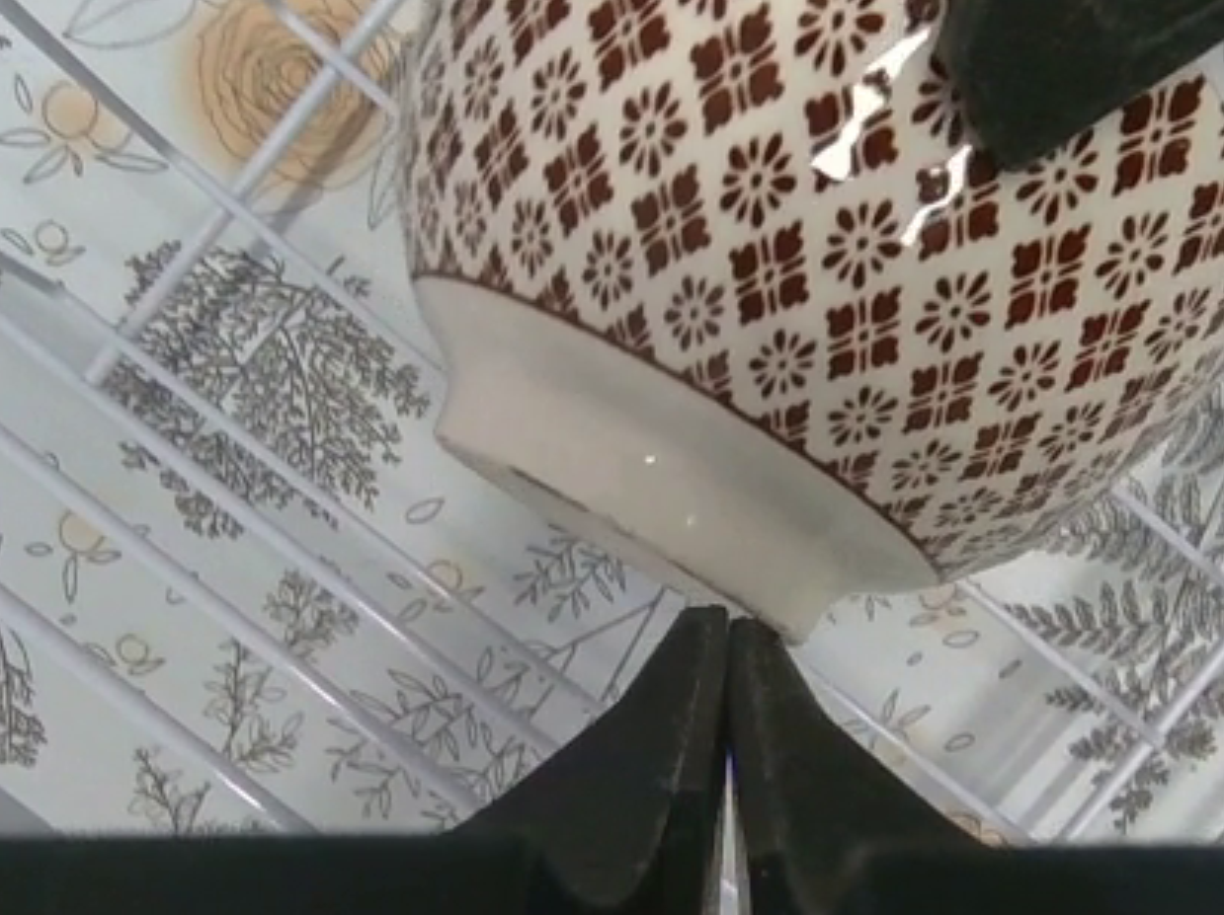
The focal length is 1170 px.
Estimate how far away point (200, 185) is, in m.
0.22
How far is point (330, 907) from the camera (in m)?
0.03
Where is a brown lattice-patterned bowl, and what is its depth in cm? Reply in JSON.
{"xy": [804, 356], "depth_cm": 11.0}
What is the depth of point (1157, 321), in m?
0.12
